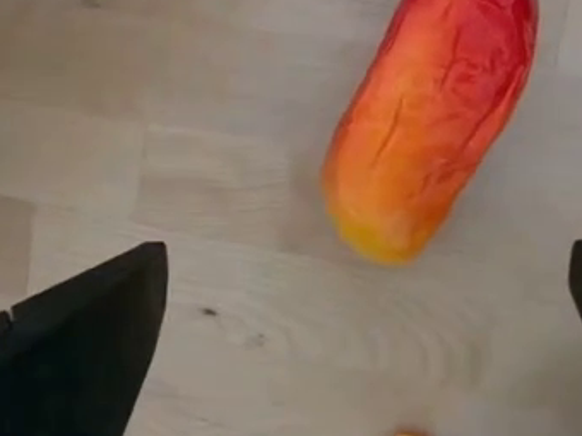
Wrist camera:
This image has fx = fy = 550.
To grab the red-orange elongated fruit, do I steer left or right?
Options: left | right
right
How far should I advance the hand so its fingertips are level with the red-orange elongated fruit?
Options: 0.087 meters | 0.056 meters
0.087 meters
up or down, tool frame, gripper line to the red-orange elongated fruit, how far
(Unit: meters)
up 0.014 meters
